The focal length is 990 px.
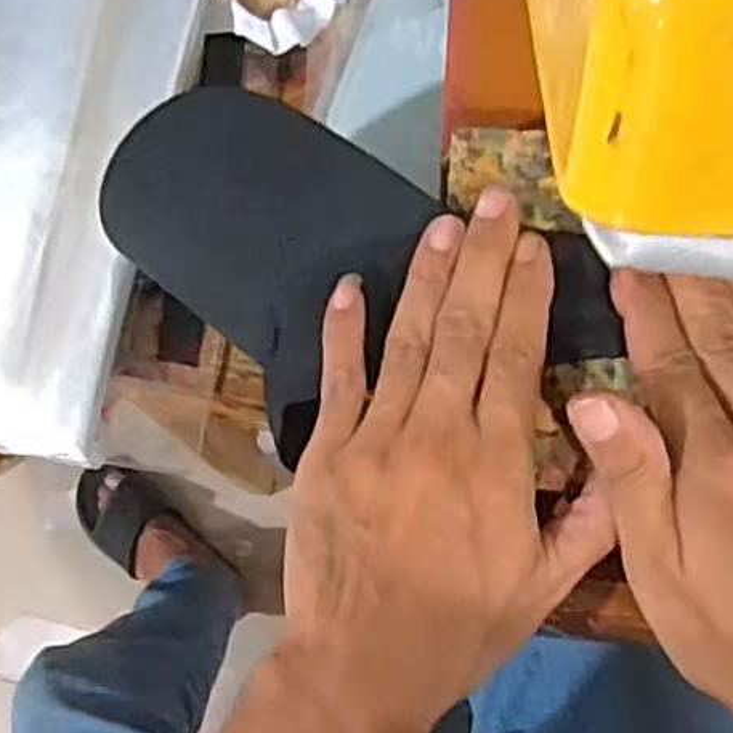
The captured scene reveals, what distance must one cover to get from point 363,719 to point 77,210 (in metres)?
0.335

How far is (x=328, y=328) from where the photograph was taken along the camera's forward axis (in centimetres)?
37.1

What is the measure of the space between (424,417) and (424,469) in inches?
0.75

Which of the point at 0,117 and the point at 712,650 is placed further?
the point at 0,117

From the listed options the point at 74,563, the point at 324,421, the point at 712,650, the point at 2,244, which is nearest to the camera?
the point at 712,650

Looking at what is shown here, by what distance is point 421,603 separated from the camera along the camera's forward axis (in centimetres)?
32.5

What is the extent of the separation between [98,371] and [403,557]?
24.5 centimetres

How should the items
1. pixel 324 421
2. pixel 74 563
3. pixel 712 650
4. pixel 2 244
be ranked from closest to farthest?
pixel 712 650 < pixel 324 421 < pixel 2 244 < pixel 74 563

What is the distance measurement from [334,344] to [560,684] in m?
0.317

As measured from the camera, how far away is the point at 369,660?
320mm

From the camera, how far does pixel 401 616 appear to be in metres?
0.323

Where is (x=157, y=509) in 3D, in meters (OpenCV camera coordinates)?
(-0.262, 0.181, 1.212)

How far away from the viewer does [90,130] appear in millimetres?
547

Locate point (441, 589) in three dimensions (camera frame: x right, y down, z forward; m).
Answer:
(0.025, 0.075, 0.327)

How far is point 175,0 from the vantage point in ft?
1.862

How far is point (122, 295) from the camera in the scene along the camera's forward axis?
1.716 ft

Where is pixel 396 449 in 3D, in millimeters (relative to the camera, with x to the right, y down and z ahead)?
(10, 30, 341)

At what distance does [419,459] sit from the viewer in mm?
338

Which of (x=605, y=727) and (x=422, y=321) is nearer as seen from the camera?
(x=422, y=321)

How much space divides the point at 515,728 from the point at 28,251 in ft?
1.295

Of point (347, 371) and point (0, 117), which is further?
point (0, 117)

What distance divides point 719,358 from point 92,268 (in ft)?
1.054

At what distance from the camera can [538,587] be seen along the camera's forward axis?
339mm
